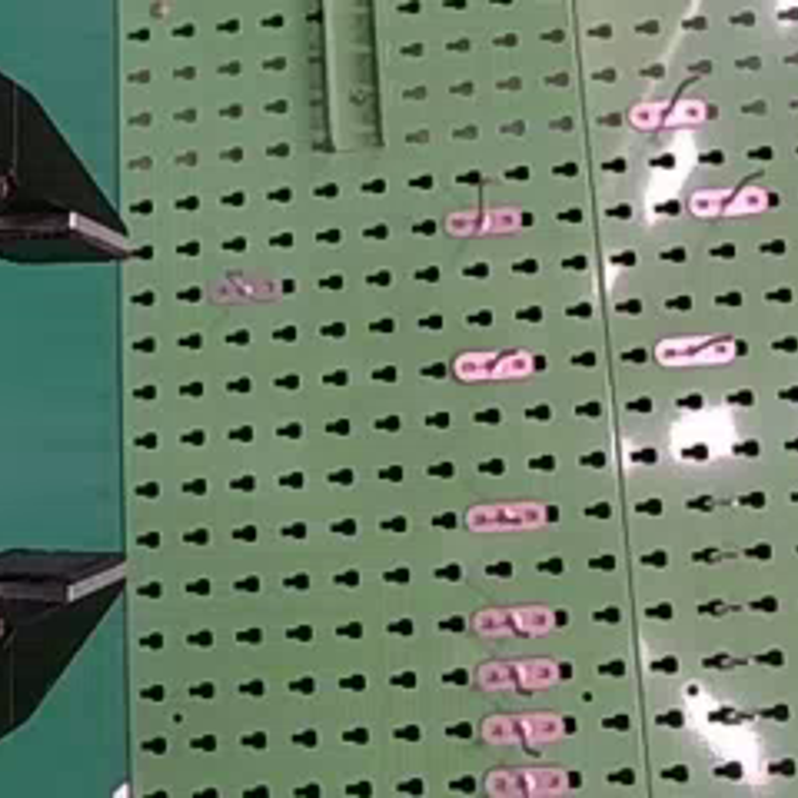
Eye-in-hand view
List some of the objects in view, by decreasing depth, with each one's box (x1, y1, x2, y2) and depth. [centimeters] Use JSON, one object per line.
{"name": "pink metal hook plate", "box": [209, 273, 283, 306], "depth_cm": 73.6}
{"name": "pink metal hook plate", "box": [628, 100, 708, 133], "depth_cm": 72.6}
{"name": "pink metal hook plate", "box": [446, 206, 525, 239], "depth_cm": 72.6}
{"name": "pink metal hook plate", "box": [688, 186, 771, 219], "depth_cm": 71.1}
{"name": "pink metal hook plate", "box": [452, 349, 535, 382], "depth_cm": 70.7}
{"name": "pink metal hook plate", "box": [655, 336, 738, 369], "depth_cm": 69.8}
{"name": "pink metal hook plate", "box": [466, 502, 549, 532], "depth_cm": 68.8}
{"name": "pink metal hook plate", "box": [472, 605, 559, 638], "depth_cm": 67.6}
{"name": "pink metal hook plate", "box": [475, 658, 562, 692], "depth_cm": 67.0}
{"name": "pink metal hook plate", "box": [482, 712, 565, 748], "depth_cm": 66.4}

